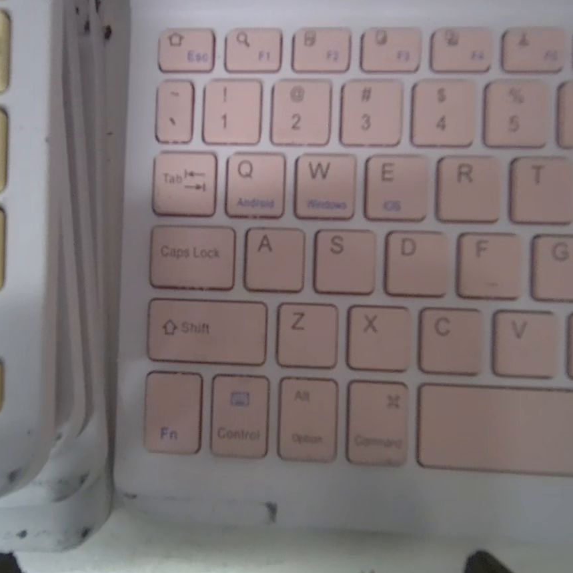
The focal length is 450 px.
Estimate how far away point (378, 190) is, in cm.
11.3
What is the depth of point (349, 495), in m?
0.114
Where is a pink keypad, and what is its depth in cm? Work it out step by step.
Position in the image: (503, 258)
Edge pixels: (504, 23), (504, 471)
Size in the image = 471 − 23 = 448 px
Actual size ≈ 10.5 cm
Depth = focal length × actual size / size in the image = 450 × 10.5 / 448 = 10.5 cm
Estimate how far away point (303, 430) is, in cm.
11.4
